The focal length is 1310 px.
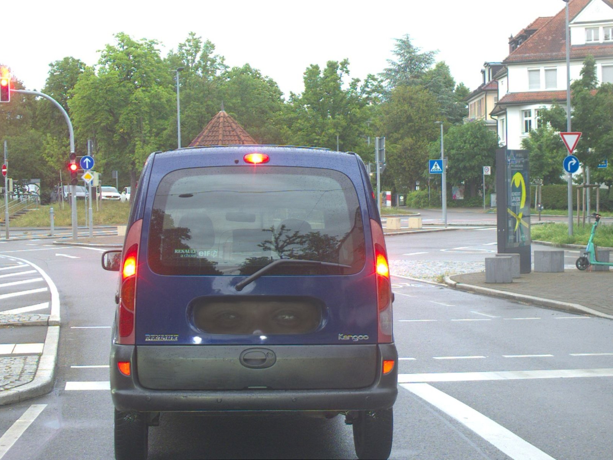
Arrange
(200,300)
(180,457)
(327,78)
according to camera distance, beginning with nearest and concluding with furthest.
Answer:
(200,300) → (180,457) → (327,78)

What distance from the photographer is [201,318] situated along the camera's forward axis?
703 centimetres

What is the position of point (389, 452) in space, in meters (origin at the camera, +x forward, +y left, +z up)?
(7.23, -0.46, -1.21)

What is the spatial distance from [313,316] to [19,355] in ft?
22.1

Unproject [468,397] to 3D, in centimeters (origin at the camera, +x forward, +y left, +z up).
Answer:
(1050, -129, -133)

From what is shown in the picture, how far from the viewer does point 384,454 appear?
7.44 m

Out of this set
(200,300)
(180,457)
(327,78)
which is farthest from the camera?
(327,78)

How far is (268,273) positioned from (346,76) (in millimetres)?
70660

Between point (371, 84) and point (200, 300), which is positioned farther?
point (371, 84)

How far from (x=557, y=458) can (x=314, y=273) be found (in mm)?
2082

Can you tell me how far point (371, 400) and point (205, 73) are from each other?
242ft

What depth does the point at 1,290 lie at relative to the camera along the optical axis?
24.9 meters

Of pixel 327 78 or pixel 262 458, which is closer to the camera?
pixel 262 458

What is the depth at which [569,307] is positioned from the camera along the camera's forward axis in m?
18.7

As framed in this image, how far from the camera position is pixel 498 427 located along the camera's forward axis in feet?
29.6

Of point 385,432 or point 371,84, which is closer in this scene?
point 385,432

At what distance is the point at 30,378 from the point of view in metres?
10.6

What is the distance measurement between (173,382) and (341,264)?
1.10 metres

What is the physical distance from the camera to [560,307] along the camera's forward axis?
62.6ft

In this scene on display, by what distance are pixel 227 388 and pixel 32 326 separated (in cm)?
943

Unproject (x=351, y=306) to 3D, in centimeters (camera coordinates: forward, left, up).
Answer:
(709, -24, -41)

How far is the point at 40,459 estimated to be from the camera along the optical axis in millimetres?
7869

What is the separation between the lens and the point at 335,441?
23.7 ft
